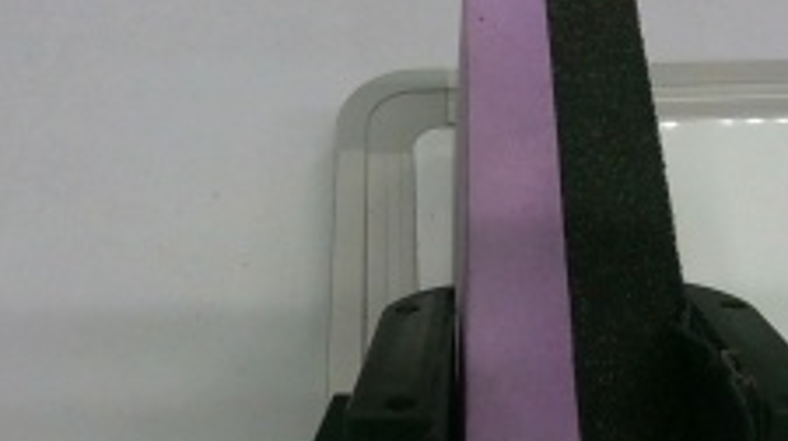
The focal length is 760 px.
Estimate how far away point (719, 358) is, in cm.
7.7
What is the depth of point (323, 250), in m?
0.168
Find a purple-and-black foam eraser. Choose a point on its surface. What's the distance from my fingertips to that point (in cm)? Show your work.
Where the fingertips would meet: pixel (555, 376), depth ≈ 11.4 cm
Purple-and-black foam eraser: pixel (562, 327), depth ≈ 8.1 cm
Forward = object depth − fingertip depth = 8.1 − 11.4 = -3.3 cm
Right of the fingertips ≈ -0.2 cm
Down from the fingertips ≈ -0.7 cm
Straight-line distance = √(forward² + right² + down²) = √((-3.3)² + (-0.2)² + (-0.7)²) = 3.4 cm
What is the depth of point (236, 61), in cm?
19.6
